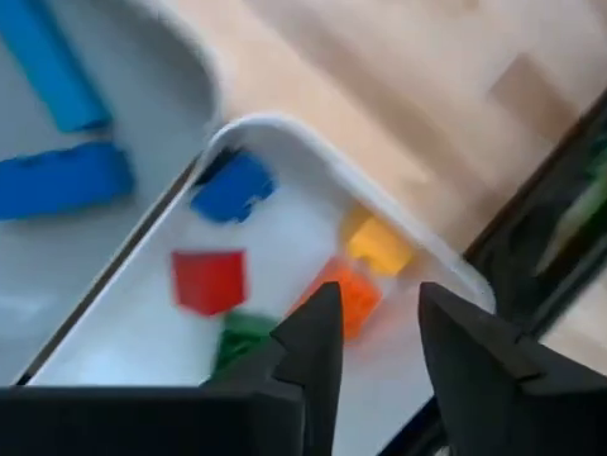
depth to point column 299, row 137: 22cm
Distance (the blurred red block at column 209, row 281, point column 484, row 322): 17cm
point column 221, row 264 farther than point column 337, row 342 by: 14cm
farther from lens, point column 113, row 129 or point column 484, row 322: Point column 113, row 129
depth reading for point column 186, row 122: 21cm
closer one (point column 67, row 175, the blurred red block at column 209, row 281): Point column 67, row 175
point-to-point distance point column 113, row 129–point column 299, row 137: 9cm
